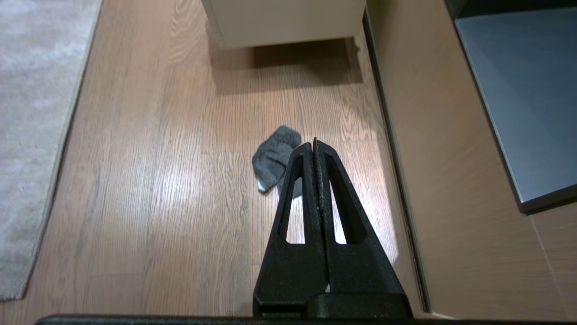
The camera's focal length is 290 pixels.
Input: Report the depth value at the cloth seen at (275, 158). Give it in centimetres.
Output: 70.2 centimetres
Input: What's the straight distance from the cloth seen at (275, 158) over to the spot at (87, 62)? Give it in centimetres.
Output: 72.1 centimetres
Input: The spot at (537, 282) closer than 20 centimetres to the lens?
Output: no
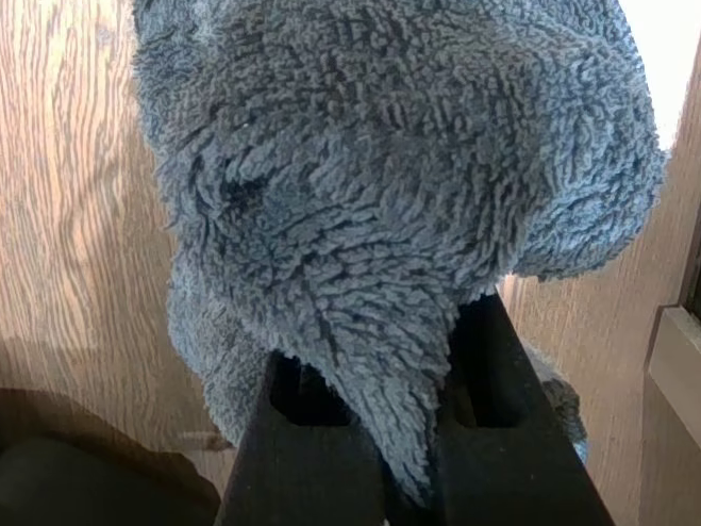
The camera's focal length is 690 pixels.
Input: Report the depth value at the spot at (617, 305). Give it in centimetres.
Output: 53.2 centimetres
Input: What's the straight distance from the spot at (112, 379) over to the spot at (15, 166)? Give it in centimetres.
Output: 18.3 centimetres
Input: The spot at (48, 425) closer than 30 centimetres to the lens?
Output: no
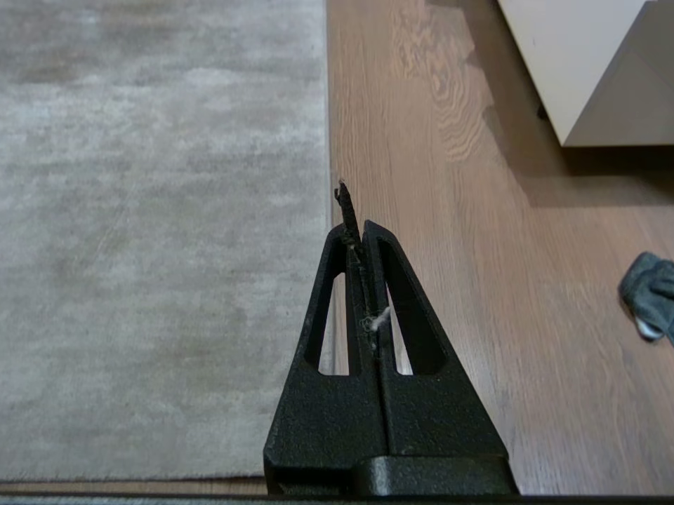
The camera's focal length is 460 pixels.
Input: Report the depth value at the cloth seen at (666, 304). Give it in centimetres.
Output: 82.2 centimetres
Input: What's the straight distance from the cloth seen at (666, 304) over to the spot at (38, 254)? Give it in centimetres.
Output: 119.3 centimetres
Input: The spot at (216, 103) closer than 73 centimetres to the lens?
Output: no
